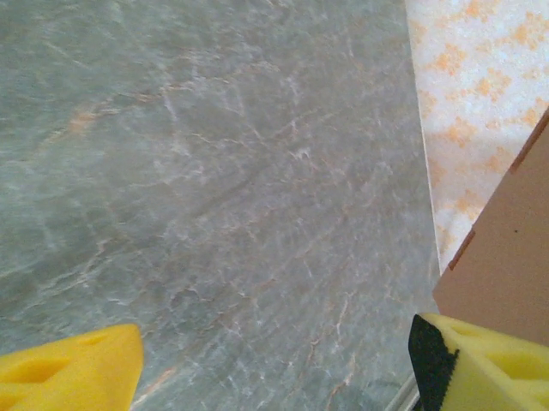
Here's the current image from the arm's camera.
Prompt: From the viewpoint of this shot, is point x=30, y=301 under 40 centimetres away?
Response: yes

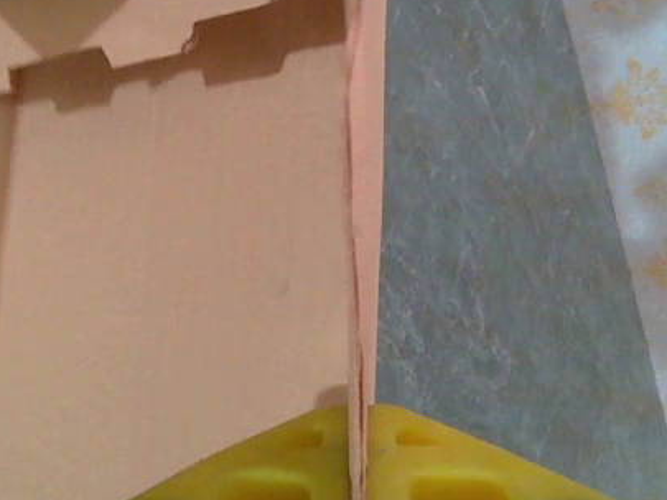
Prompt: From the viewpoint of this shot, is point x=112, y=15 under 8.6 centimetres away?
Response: no

